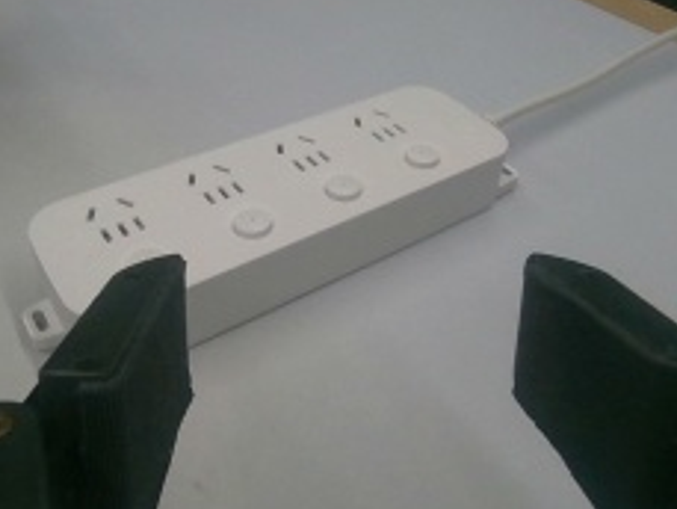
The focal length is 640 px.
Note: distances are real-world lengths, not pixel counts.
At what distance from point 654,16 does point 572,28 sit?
9.8 centimetres

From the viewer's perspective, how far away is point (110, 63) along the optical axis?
381mm

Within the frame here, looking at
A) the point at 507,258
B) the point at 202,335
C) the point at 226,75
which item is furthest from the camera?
the point at 226,75

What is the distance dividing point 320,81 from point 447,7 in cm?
14.9

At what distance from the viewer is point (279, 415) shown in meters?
0.218

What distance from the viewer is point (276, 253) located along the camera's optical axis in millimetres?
232

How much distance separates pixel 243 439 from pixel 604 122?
279 mm

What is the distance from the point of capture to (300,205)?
0.250 metres

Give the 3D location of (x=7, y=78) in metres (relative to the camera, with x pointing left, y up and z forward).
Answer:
(0.192, 0.102, 0.357)

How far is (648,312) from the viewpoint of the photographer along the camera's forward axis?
85 mm

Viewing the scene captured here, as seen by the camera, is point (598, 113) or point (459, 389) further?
point (598, 113)

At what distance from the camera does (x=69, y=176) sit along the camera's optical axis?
0.300 meters

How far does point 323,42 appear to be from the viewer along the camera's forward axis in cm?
42.2

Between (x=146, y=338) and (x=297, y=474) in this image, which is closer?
(x=146, y=338)

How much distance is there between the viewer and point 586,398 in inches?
3.38

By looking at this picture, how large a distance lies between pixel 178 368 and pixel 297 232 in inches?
5.89

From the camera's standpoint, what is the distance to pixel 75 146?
1.041 feet

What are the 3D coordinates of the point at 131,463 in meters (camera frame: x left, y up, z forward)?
(0.023, -0.023, 0.070)

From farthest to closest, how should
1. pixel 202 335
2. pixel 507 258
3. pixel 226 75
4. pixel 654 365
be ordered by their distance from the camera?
1. pixel 226 75
2. pixel 507 258
3. pixel 202 335
4. pixel 654 365

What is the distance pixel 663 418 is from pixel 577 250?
233 mm

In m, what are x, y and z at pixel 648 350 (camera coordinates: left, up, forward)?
(-0.035, -0.011, 0.076)

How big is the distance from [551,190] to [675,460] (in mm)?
265

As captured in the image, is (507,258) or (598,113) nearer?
(507,258)
